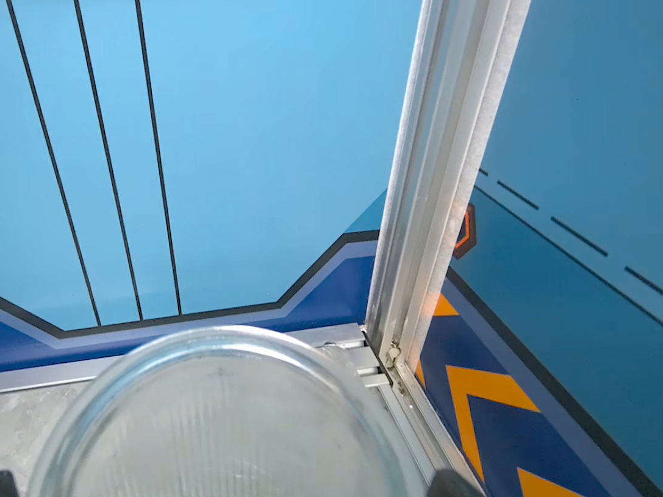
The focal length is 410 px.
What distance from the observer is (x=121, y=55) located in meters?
0.233

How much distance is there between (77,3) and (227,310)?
0.249 metres

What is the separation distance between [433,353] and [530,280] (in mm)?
126

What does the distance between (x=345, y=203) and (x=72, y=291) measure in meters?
0.238

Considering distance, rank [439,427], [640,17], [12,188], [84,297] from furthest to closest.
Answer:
[439,427]
[84,297]
[12,188]
[640,17]

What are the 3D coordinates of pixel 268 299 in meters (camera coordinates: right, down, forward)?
(-0.061, 0.044, 0.376)

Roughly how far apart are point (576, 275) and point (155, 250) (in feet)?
0.888

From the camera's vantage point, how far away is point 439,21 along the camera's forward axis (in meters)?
0.288

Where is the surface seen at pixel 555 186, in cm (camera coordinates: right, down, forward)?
(11.6, -3.1, 26.5)

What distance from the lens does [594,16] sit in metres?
0.237

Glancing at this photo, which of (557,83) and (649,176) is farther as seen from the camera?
(557,83)

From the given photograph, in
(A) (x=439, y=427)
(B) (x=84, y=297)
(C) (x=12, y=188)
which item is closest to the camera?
(C) (x=12, y=188)

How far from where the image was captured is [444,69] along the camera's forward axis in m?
0.296

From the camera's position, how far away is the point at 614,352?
0.245m

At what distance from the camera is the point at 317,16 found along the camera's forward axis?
26.9 centimetres

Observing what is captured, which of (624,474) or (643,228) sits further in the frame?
(624,474)

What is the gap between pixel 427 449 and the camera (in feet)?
1.108

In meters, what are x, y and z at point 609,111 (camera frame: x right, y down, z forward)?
(0.124, -0.060, 0.234)

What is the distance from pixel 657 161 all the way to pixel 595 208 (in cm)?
3.2

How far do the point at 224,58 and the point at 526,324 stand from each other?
24.6 cm

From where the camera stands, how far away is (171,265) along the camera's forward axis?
1.058ft

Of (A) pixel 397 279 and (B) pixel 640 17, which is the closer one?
(B) pixel 640 17

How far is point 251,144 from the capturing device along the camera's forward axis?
0.967ft
